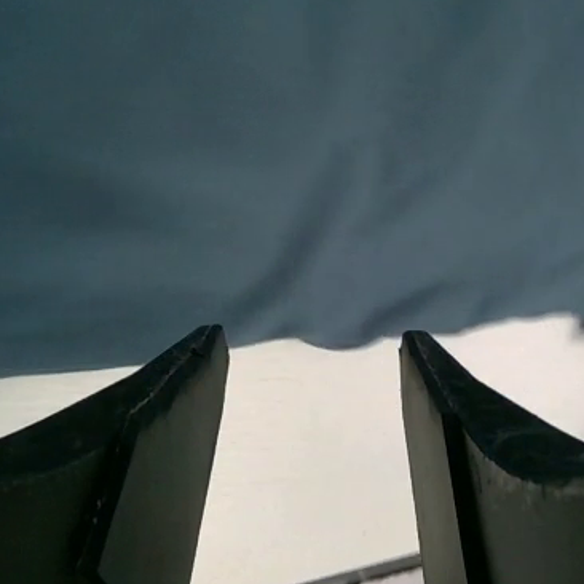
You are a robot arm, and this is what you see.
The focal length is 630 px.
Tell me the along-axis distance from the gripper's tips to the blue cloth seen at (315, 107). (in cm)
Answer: 7.6cm
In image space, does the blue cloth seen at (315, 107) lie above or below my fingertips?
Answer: above
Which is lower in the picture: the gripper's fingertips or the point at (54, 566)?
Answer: the point at (54, 566)
